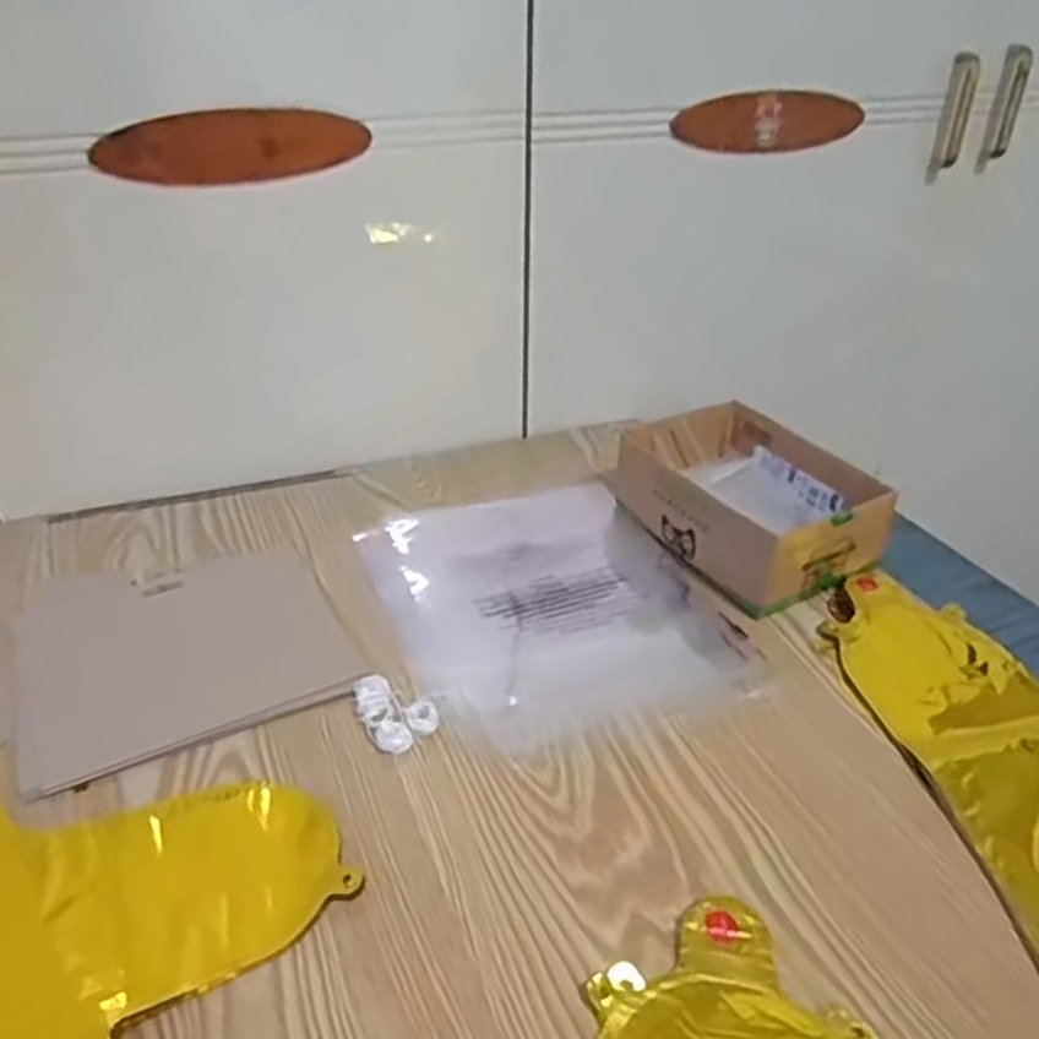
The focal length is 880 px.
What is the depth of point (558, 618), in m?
0.619
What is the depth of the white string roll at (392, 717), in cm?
53.2
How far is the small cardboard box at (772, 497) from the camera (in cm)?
68.7
